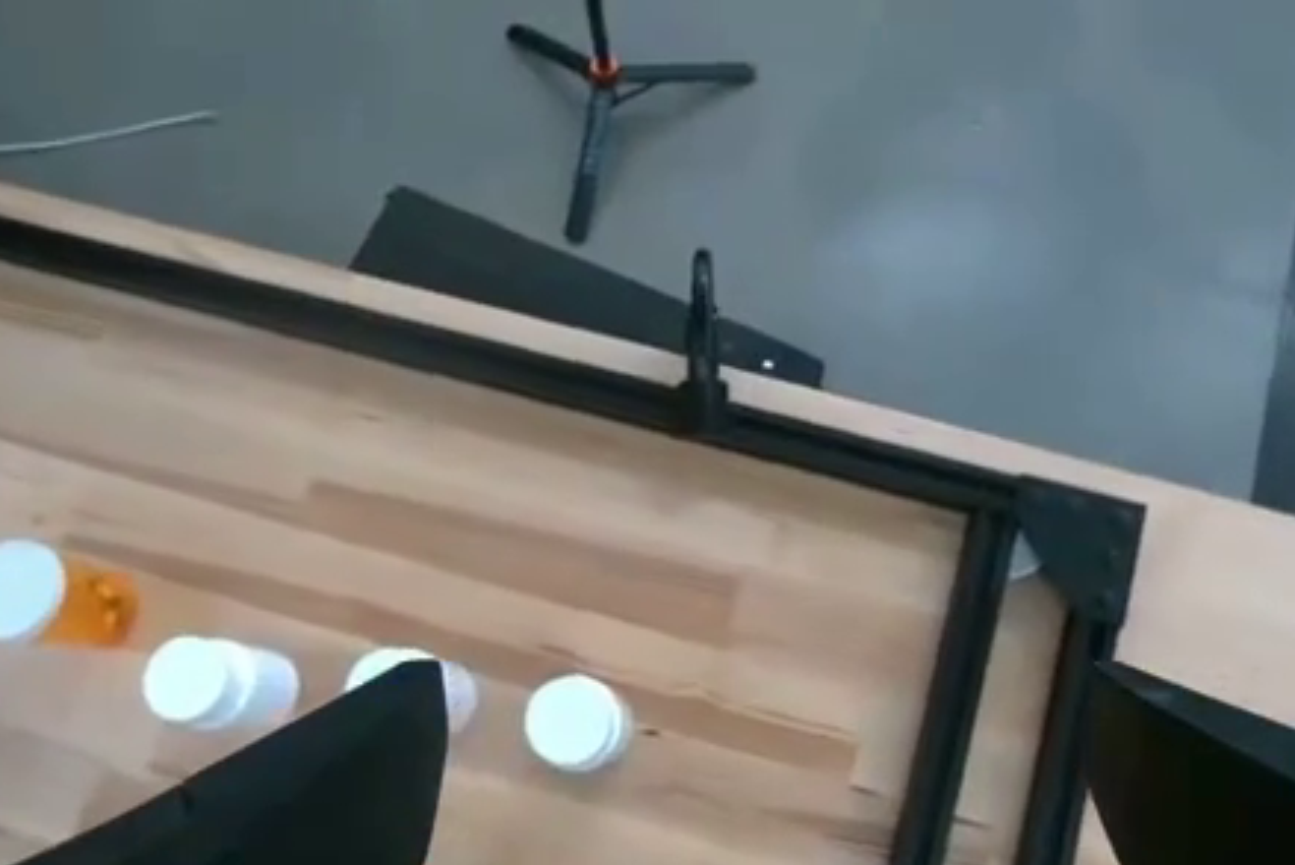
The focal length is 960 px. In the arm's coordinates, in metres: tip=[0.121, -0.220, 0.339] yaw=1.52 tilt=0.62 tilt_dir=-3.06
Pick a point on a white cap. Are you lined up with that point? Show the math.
White cap: pixel (10, 591)
Where the gripper would land if lowered straight down: (774, 760)
Offset right in the image ≈ -0.333 m
Offset up in the image ≈ 0.067 m
Image right, in the arm's axes = (cos(yaw), sin(yaw)) = (cos(1.52), sin(1.52)) = (0.051, 0.999)
Image up, in the arm's axes = (-sin(yaw), cos(yaw)) = (-0.999, 0.051)
Move = offset right × image right + offset up × image up = -0.333 × (0.051, 0.999) + 0.067 × (-0.999, 0.051) = (-0.084, -0.329) m
Goal = tip + move = (0.121, -0.220) + (-0.084, -0.329) = (0.037, -0.549) m
Distance to move = √((-0.084)² + (-0.329)²) = 0.340 m
Lined up (within 0.02 m)? 0.340 ≥ 0.02, so no
